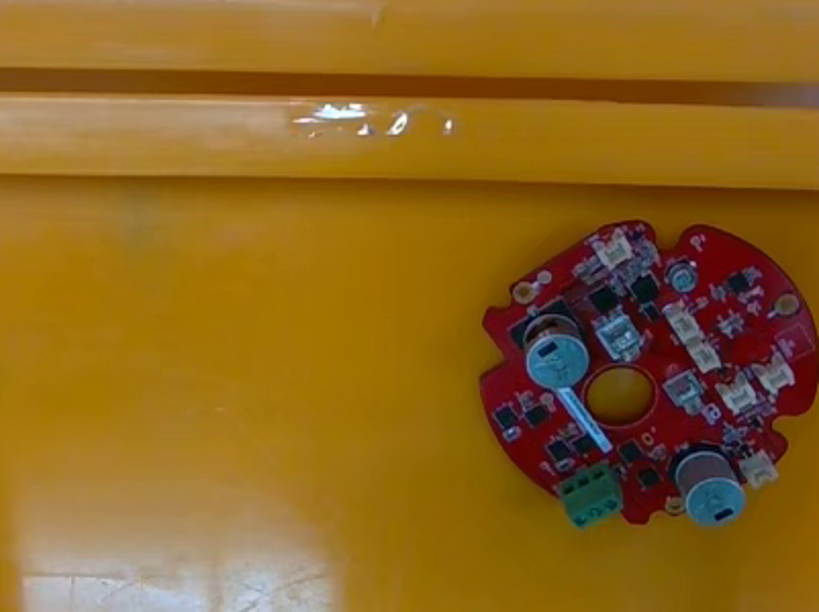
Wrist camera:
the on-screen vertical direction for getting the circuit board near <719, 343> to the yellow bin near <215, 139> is up
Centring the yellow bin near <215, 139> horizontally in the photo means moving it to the right.
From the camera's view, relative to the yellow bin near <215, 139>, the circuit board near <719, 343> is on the right.
